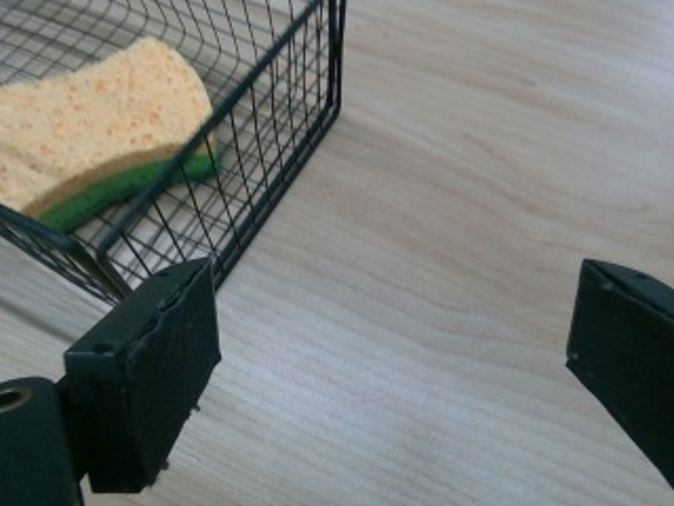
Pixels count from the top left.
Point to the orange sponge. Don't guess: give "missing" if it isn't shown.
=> (x=81, y=117)
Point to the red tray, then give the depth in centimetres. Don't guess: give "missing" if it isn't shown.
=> missing
